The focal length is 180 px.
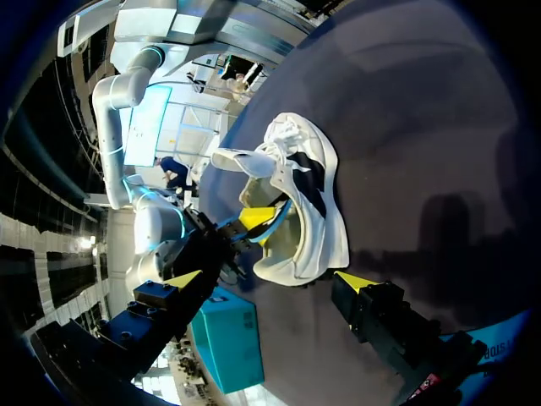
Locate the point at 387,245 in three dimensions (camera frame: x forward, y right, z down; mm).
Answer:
(179, 144, 47)

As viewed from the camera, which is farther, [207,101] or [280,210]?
[207,101]

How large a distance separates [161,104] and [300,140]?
2.25 metres

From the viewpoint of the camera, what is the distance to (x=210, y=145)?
3.59m

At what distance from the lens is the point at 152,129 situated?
1619 mm

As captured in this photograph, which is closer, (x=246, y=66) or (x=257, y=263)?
(x=257, y=263)

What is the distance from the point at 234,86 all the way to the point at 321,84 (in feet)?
7.95

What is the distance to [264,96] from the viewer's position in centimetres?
46.3

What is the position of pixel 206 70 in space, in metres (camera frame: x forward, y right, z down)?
(2.136, -1.009, -2.209)

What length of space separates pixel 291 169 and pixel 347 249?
13.1cm

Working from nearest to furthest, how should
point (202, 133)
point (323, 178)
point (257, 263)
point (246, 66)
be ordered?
point (257, 263) → point (323, 178) → point (246, 66) → point (202, 133)

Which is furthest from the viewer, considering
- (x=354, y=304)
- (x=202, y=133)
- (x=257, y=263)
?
(x=202, y=133)

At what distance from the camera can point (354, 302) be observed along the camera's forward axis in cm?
7.2

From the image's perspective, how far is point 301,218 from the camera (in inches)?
7.88

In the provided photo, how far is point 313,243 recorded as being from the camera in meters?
0.20

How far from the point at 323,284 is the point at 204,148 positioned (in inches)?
173.43

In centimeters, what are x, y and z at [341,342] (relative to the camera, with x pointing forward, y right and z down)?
(20.3, 11.4, 21.1)

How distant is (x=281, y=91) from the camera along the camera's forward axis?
1.281 ft

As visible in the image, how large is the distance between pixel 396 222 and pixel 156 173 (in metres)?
5.71

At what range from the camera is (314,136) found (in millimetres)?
246

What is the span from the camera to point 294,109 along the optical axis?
1.128 ft

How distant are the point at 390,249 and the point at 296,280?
12.2cm

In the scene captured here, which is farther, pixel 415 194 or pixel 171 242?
pixel 171 242
